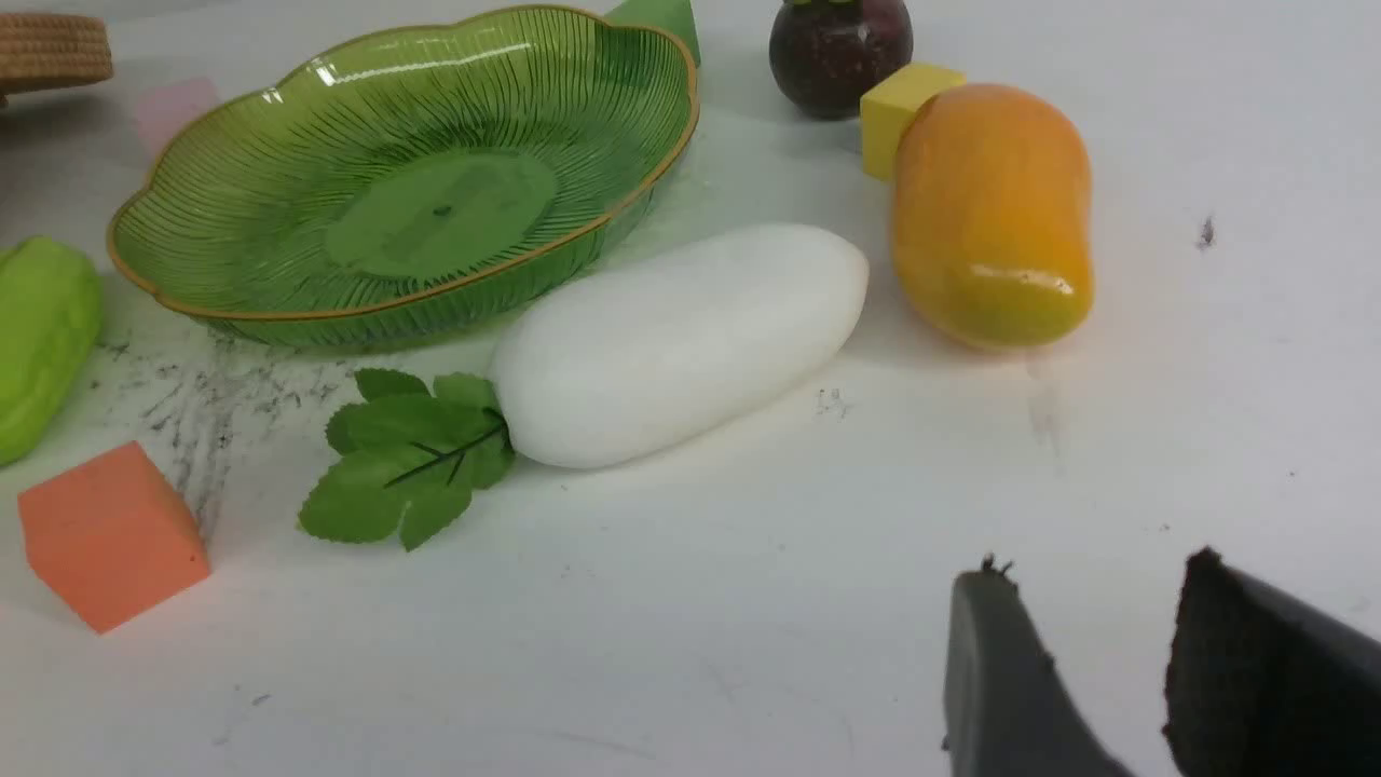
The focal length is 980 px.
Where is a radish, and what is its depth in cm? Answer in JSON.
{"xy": [680, 339], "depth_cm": 28.1}
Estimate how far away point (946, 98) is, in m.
0.334
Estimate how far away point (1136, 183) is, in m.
0.372
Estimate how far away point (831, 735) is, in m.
0.234
